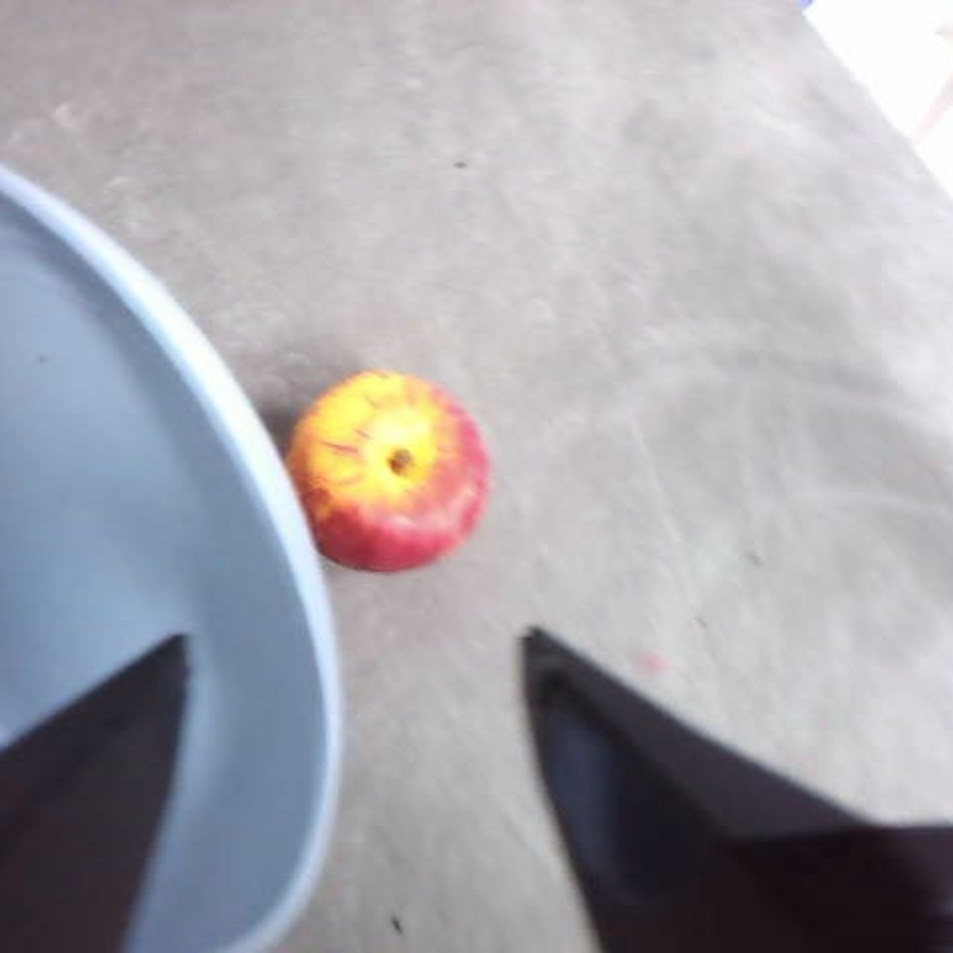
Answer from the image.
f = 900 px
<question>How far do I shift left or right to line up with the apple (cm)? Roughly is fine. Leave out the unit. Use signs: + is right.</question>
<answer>1</answer>
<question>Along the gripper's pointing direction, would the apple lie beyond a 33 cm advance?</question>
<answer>Nope</answer>
